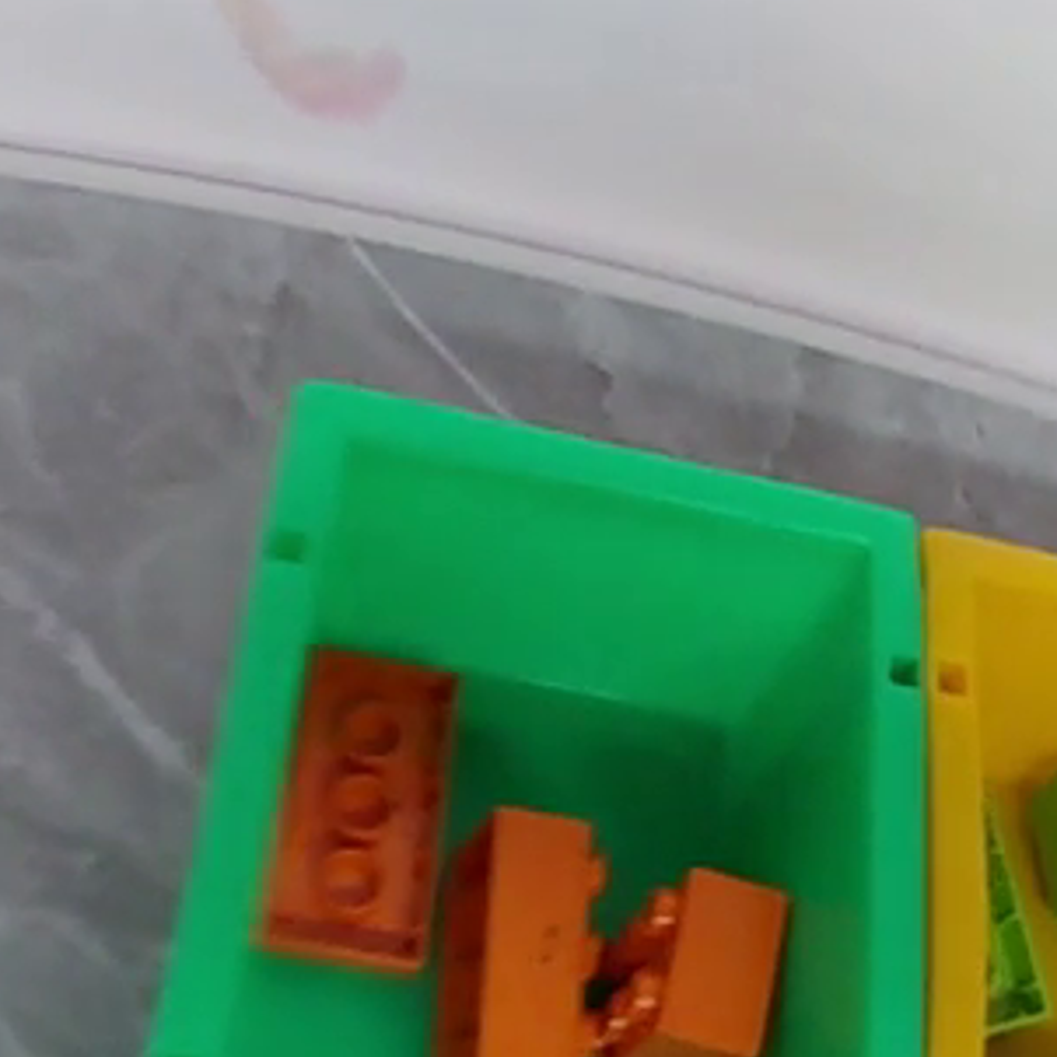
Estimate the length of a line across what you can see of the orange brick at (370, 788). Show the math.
Actual span ≈ 6.3 cm
Opposite edges: (339, 960), (393, 664)
Span in the image = √((393 - 339)² + (960 - 664)²) = 301 px
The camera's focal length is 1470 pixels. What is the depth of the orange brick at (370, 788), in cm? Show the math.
Distance from the camera = focal length × actual span / span in the image = 1470 × 6.3 / 301 = 30.8 cm
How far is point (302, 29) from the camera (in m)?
0.351
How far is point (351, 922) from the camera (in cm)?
28.5
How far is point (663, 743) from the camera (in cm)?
32.5
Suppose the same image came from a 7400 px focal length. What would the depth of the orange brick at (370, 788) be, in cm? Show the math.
Distance from the camera = focal length × actual span / span in the image = 7400 × 6.3 / 301 = 154.9 cm
